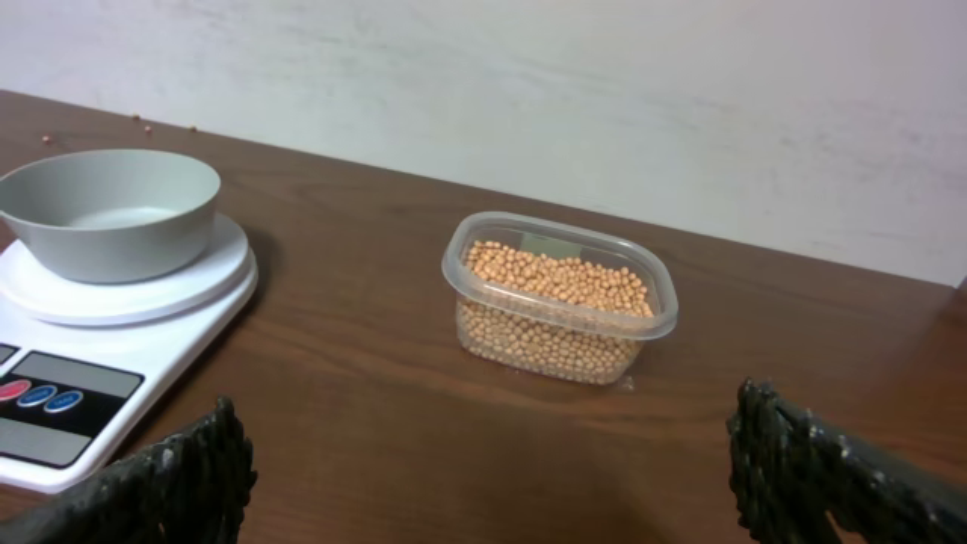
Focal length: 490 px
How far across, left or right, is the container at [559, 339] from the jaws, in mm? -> Just about 51 mm to the right.
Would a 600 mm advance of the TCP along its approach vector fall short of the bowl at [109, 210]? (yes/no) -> No.
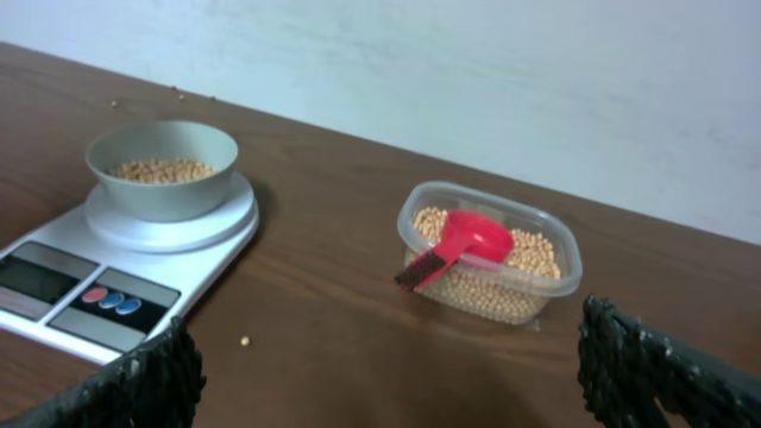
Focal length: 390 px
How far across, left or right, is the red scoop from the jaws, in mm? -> Just about 81 mm to the right.
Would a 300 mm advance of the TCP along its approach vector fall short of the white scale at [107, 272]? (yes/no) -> No.
